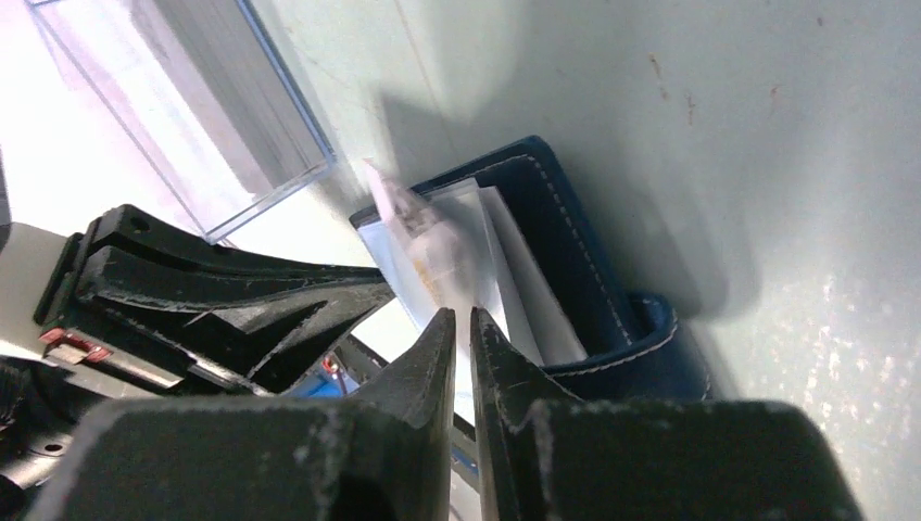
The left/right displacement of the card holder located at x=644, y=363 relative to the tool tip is 1.6 inches right.
